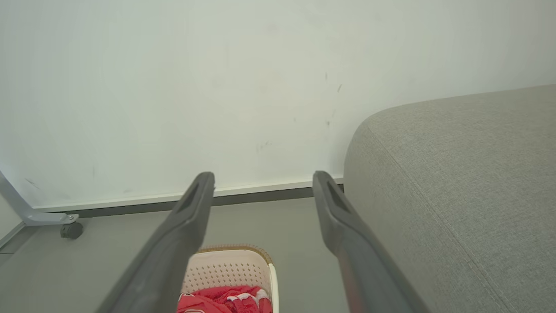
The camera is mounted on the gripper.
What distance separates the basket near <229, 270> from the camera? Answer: I'd say 559 millimetres.
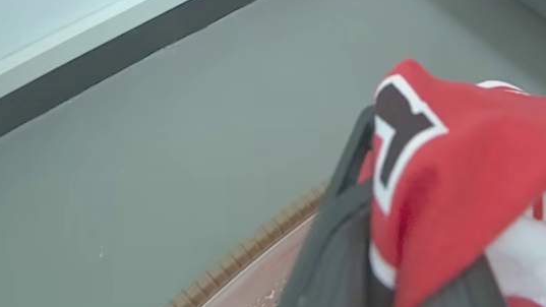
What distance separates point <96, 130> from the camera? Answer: I'd say 478 millimetres.
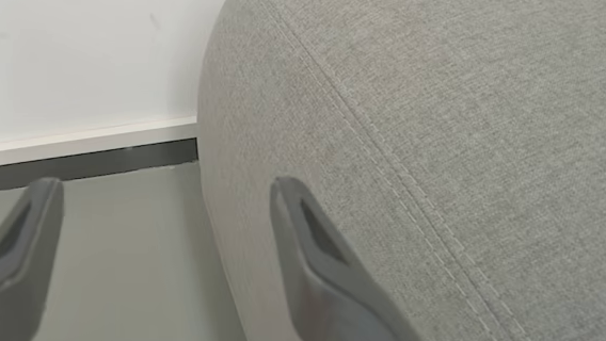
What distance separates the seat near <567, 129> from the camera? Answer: I'd say 213 millimetres.
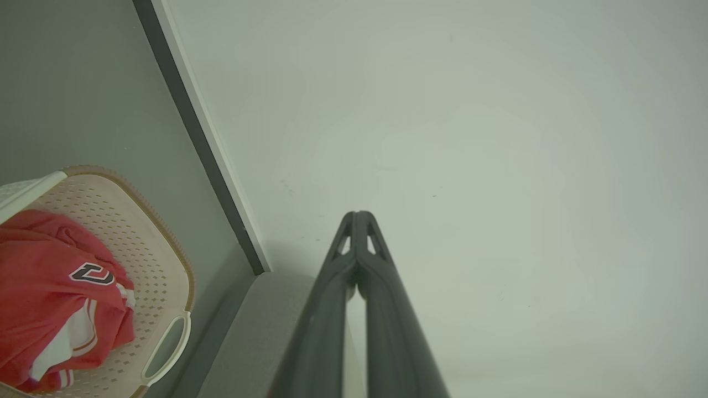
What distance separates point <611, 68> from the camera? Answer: I'd say 476 millimetres.
